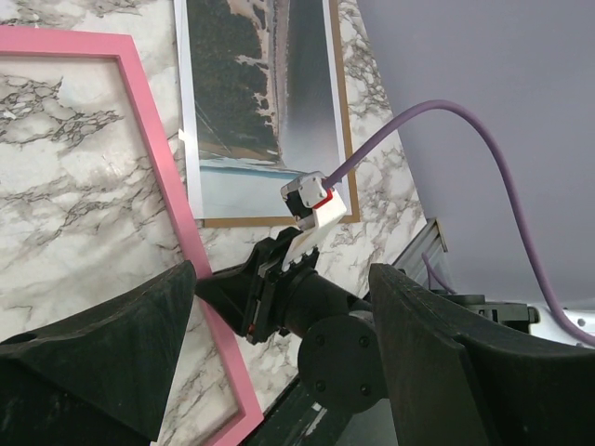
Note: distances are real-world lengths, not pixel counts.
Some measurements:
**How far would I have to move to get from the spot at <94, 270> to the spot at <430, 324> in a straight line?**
~32.8 centimeters

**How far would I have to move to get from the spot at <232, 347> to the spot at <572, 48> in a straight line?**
~68.3 centimeters

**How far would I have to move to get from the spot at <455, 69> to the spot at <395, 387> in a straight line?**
~71.8 centimeters

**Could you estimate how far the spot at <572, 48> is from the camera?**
~57.6 centimeters

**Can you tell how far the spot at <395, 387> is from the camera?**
~11.4 centimeters

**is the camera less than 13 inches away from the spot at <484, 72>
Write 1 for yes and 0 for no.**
0

